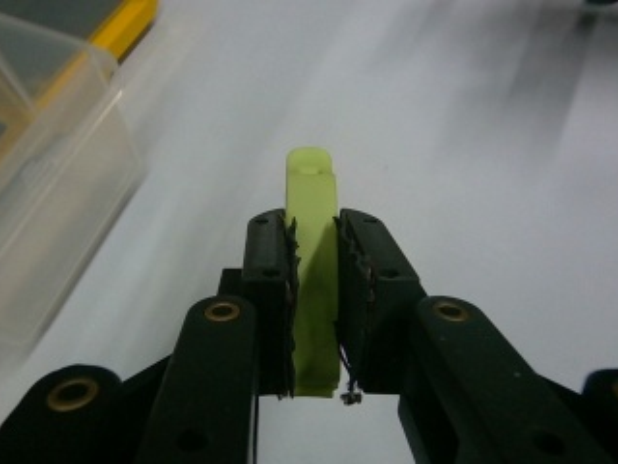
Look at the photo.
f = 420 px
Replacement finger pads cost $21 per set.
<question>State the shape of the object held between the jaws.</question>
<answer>It is long and narrow, like a slim rectangular bar with a rounded tip.</answer>
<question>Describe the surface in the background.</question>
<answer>It is a plain, smooth surface that looks white or pale grey.</answer>
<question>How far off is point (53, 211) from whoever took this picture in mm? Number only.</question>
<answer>170</answer>
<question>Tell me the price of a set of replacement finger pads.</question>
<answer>$21 per set</answer>
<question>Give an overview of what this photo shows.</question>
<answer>A black gripper with two jaws is holding a narrow yellow-green object upright in the middle of the view. Below it is a pale surface with soft shadows. At the upper left are a clear plastic container and part of something with a yellow edge.</answer>
